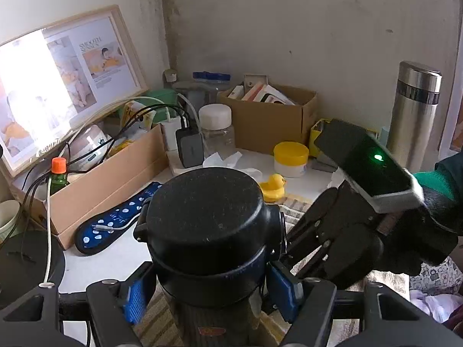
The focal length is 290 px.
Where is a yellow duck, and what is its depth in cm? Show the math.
Pixel: (274, 186)
Edges: (270, 175), (277, 202)
Size in pixels = √((277 - 270)² + (202 - 175)²) = 28 px
Actual size ≈ 4.5 cm
Depth = focal length · actual size / size in pixels = 290 · 4.5 / 28 = 46.6 cm
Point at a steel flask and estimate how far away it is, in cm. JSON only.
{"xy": [413, 116], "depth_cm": 37.1}
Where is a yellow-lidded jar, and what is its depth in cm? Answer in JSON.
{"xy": [291, 160], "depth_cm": 50.8}
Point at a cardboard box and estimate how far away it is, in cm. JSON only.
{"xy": [107, 192], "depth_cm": 46.1}
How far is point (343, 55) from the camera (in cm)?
50.0
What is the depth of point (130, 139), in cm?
52.7
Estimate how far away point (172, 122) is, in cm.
55.6
